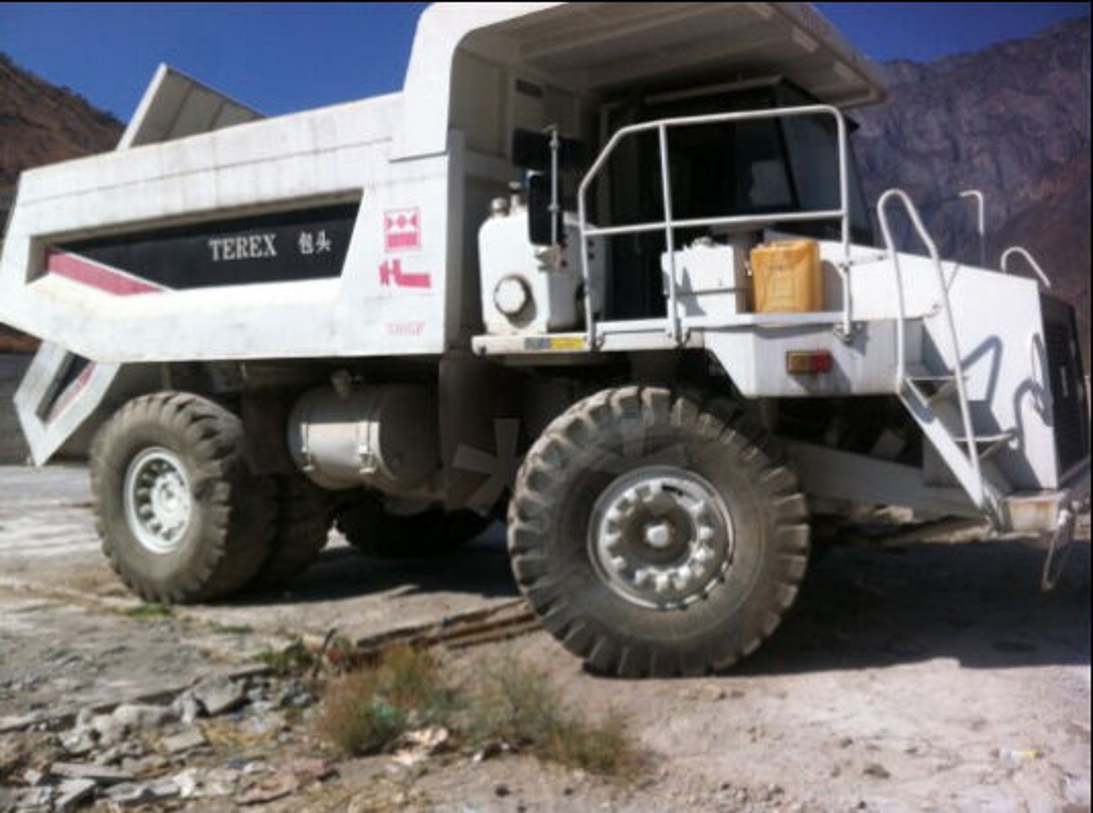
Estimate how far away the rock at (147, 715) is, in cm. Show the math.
Opposite edges: (111, 718), (174, 712)
Real size: about 22.1 cm
Size in the image = sqrt((174 - 111)^2 + (718 - 712)^2) = 63 px
Focal length: about 1120 px
Distance = focal length * real size / size in the image = 1120 * 22.1 / 63 = 392.9 cm
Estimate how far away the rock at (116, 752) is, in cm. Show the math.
Opposite edges: (98, 762), (140, 746)
Real size: about 14.9 cm
Size in the image = sqrt((140 - 98)^2 + (762 - 746)^2) = 45 px
Distance = focal length * real size / size in the image = 1120 * 14.9 / 45 = 370.8 cm
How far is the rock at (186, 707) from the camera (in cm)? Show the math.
Opposite edges: (179, 695), (195, 720)
Real size: about 11.1 cm
Size in the image = sqrt((195 - 179)^2 + (720 - 695)^2) = 30 px
Distance = focal length * real size / size in the image = 1120 * 11.1 / 30 = 414.4 cm
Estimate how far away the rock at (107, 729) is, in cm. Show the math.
Opposite edges: (90, 727), (125, 727)
Real size: about 11.7 cm
Size in the image = 125 - 90 = 35 px
Distance = focal length * real size / size in the image = 1120 * 11.7 / 35 = 374.4 cm
